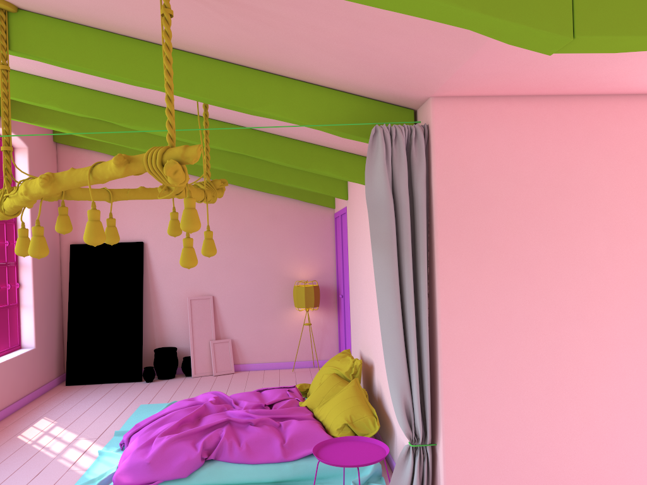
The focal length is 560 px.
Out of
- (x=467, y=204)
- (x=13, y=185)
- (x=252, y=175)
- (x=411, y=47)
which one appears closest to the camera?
(x=411, y=47)

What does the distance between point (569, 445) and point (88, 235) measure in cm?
307

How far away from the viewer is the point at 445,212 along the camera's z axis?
3.44 m

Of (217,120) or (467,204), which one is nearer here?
(467,204)

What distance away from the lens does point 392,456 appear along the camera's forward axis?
5.06 metres

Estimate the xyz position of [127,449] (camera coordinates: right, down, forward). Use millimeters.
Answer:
(-1819, 1870, 5211)

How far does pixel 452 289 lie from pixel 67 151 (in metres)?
7.72

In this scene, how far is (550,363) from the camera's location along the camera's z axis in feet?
11.5

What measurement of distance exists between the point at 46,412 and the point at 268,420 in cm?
373

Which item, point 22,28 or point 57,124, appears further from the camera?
point 57,124

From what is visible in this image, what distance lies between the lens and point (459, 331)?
3.45m

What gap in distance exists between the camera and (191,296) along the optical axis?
30.4 ft

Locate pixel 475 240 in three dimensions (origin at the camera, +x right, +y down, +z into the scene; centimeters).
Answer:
(94, -5, 345)

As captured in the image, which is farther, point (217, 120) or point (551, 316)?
point (217, 120)

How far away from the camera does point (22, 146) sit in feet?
26.2

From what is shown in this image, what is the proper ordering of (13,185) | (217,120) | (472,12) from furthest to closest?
(13,185)
(217,120)
(472,12)

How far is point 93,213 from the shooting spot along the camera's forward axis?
266 centimetres

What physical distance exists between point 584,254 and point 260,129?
3.34 m

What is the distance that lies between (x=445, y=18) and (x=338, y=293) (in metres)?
7.68

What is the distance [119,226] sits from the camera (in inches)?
360

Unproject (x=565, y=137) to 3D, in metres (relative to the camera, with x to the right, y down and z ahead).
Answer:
(1.51, -0.70, 3.50)

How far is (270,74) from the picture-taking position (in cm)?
368

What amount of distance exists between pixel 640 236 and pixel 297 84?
240 cm
